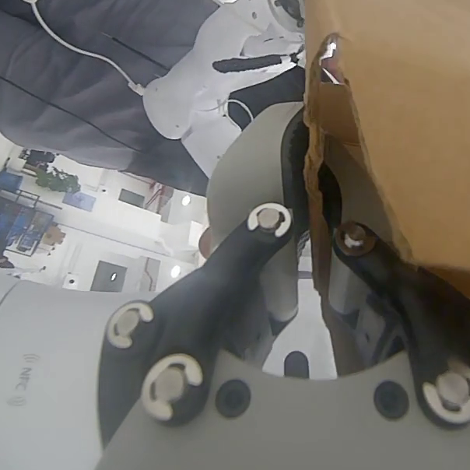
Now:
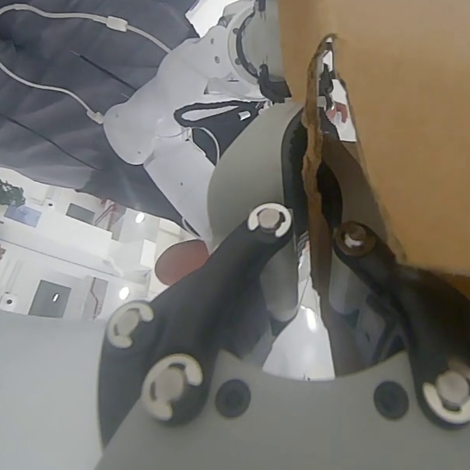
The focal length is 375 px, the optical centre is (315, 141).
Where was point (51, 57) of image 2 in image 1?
[85, 42]
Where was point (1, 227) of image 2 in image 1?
[60, 213]
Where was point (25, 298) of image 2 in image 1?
[86, 277]
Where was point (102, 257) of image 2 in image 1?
[153, 238]
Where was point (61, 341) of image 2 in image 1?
[102, 313]
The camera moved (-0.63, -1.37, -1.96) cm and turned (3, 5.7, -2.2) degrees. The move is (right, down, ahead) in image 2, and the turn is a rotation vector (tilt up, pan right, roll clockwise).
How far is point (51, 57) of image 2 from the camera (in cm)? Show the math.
Same point in image 1: (85, 42)
Lens distortion: too large to triangulate
Depth ≈ 68.8 cm
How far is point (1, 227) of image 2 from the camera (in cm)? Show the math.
Same point in image 1: (60, 213)
Lens distortion: too large to triangulate
Depth ≈ 418.4 cm
